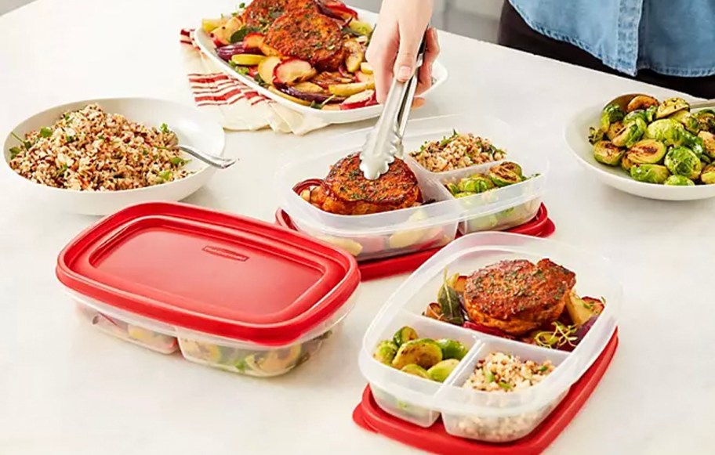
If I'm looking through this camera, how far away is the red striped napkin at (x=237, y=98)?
1.78 m.

